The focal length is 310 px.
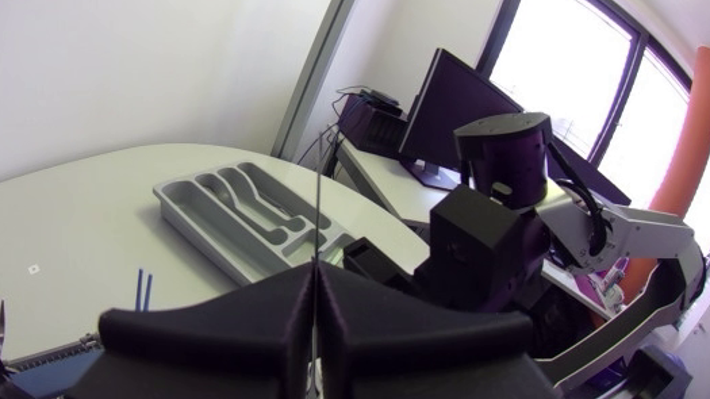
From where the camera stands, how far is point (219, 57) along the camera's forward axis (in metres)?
0.75

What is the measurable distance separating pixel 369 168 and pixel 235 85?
59.9 centimetres

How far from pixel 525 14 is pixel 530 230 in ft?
8.28

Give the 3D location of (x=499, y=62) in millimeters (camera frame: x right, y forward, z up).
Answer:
(1146, 2009, 1020)

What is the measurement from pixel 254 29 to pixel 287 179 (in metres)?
0.49

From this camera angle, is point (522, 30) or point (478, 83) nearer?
point (478, 83)

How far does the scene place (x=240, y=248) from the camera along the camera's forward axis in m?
0.52

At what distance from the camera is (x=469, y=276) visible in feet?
0.47

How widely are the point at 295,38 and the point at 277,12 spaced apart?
174 millimetres

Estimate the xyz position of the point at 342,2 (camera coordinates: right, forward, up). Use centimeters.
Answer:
(-1.8, 73.5, 55.4)

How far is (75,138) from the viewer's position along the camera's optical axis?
1.478ft

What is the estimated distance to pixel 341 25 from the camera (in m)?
0.76

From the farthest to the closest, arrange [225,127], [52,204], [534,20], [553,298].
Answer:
[534,20] → [553,298] → [225,127] → [52,204]

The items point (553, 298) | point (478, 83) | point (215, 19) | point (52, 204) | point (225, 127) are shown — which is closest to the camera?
point (52, 204)

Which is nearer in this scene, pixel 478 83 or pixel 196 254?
pixel 196 254

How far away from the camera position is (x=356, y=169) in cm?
132.0

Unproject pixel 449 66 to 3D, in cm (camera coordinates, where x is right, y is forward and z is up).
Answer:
(38.3, 108.1, 50.8)

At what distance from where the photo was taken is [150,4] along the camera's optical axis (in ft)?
1.49

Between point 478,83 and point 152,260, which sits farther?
point 478,83

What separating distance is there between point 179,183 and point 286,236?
228 millimetres

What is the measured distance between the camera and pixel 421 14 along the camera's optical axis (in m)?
1.80

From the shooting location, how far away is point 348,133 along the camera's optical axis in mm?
1381

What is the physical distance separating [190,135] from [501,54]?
2.21 m
